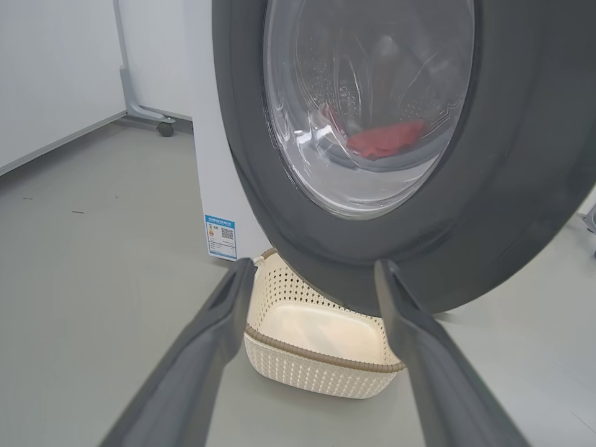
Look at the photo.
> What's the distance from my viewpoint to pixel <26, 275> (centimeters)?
About 65.5 cm
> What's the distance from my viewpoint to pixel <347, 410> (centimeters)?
About 48.6 cm
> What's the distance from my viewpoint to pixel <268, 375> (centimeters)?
About 49.3 cm
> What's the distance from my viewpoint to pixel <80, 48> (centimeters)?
About 98.9 cm
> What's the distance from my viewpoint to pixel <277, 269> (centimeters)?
About 58.5 cm
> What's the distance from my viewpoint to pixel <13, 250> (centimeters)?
About 71.2 cm
